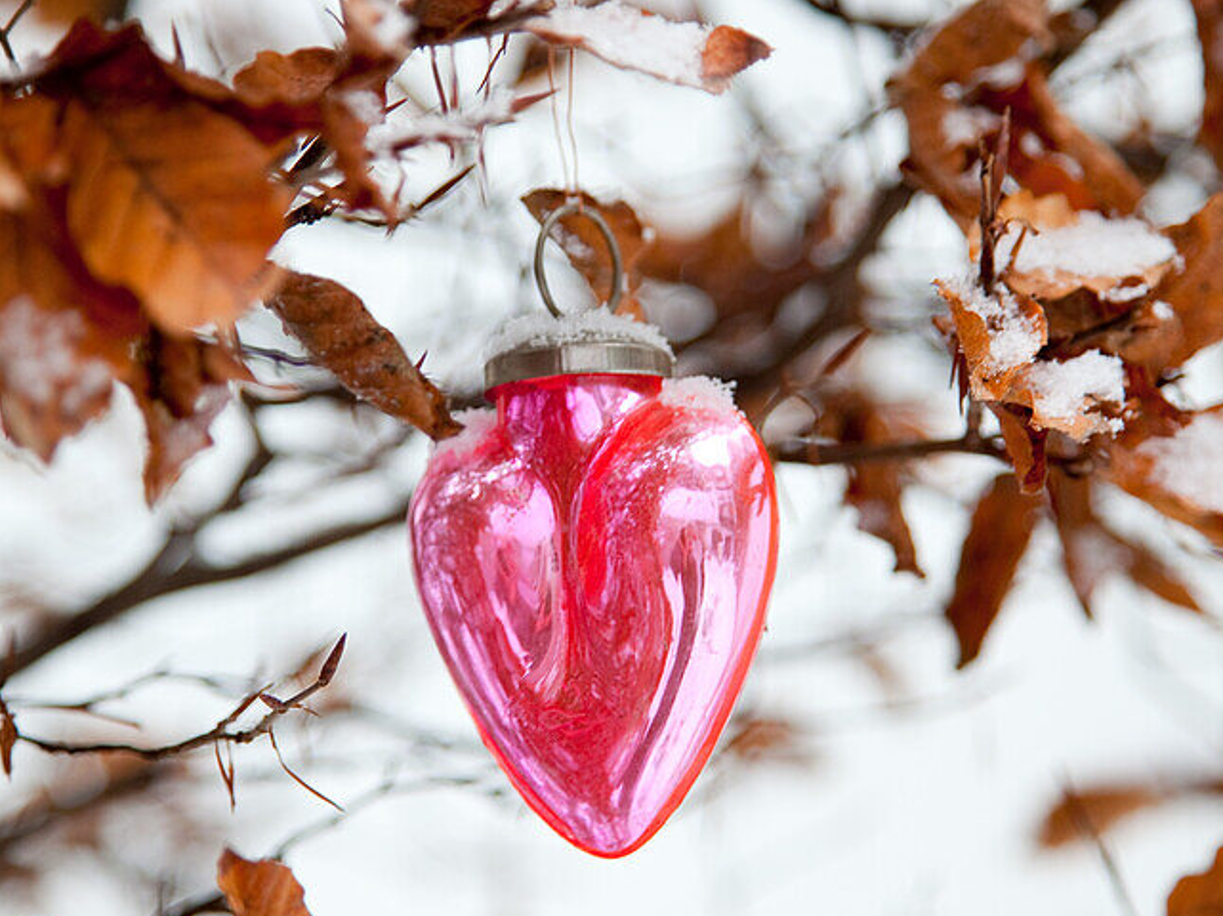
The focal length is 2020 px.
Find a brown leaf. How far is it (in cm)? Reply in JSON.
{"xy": [161, 182], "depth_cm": 31.2}
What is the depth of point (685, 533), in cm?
46.1
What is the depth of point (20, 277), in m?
0.313
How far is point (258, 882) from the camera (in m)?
0.399
